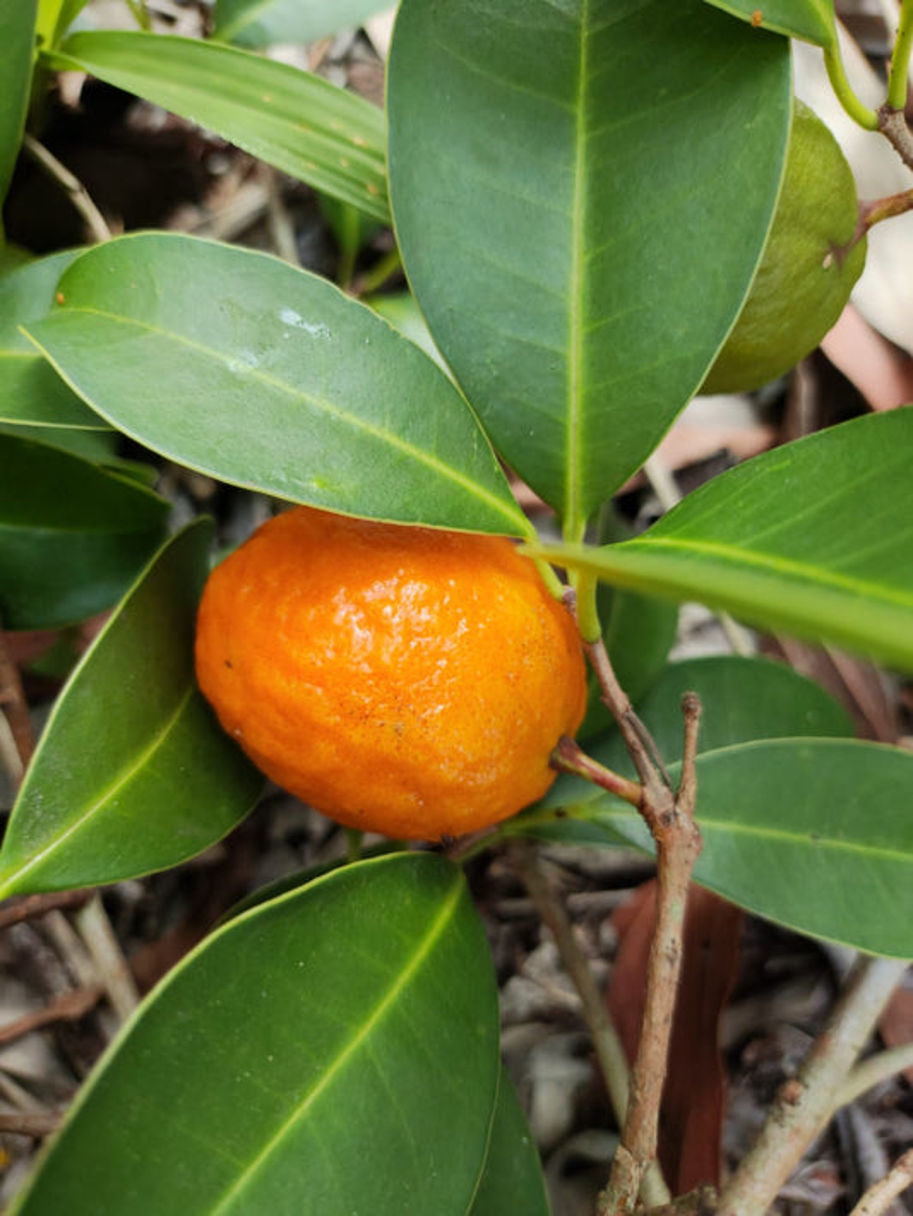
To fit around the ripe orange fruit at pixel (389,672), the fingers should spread 42 millimeters.
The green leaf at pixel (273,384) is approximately 24 millimeters in width.
